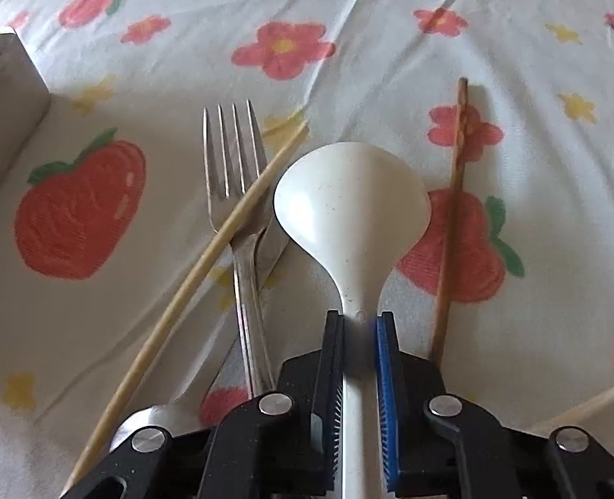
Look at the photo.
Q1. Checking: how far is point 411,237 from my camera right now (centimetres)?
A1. Around 12.8 centimeters

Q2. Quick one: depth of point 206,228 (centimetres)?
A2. Around 15.8 centimeters

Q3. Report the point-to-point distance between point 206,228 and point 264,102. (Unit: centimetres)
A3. Around 7.1 centimeters

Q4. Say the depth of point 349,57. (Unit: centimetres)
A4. Around 19.9 centimeters

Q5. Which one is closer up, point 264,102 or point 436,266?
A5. Point 436,266

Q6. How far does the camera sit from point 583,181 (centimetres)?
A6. Around 15.4 centimeters

